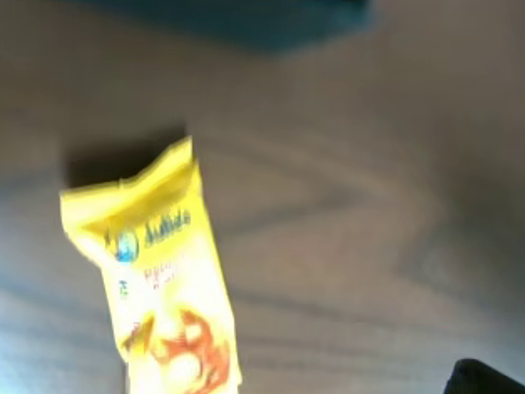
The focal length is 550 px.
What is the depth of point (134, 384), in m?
0.22
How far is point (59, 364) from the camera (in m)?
0.24
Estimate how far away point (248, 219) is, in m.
0.26
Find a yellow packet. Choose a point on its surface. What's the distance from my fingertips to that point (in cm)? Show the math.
Where the fingertips would meet: pixel (182, 389), depth ≈ 9.5 cm
Yellow packet: pixel (134, 219), depth ≈ 21.5 cm
Forward = object depth − fingertip depth = 21.5 − 9.5 = 12.0 cm
Right of the fingertips ≈ -2.0 cm
Down from the fingertips ≈ -2.5 cm
Total distance = √(forward² + right² + down²) = √(12.0² + (-2.0)² + (-2.5)²) = 12.4 cm
